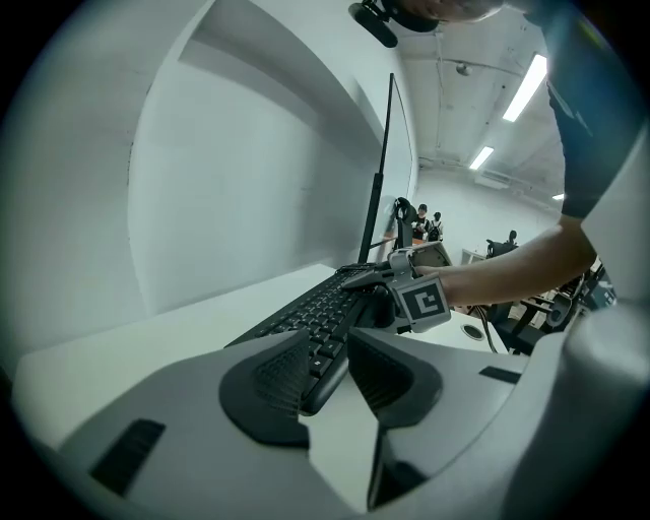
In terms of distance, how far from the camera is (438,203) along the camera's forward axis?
3679 mm

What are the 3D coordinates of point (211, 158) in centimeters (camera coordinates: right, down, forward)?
(-31.1, -27.0, 31.4)

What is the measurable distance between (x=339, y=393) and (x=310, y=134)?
0.818 m

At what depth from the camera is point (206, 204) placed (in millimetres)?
349

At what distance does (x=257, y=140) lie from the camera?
397 mm

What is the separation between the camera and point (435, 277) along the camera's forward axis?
0.488ft

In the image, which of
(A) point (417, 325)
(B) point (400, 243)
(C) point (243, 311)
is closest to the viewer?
(A) point (417, 325)

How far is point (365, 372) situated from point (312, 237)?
2.411 feet

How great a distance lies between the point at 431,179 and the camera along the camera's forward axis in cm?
365.1

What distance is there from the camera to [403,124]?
0.726 metres

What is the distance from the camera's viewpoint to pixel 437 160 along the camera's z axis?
10.198ft

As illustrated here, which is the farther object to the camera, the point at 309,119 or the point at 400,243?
the point at 400,243

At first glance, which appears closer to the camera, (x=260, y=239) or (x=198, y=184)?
(x=198, y=184)

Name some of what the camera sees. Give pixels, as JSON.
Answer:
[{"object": "bench", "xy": [151, 335]}]

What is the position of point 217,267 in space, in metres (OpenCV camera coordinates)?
(-0.347, 0.030, 0.429)

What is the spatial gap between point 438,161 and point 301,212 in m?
4.592

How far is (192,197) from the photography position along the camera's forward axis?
12.21 inches

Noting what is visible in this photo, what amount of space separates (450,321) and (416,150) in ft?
12.749
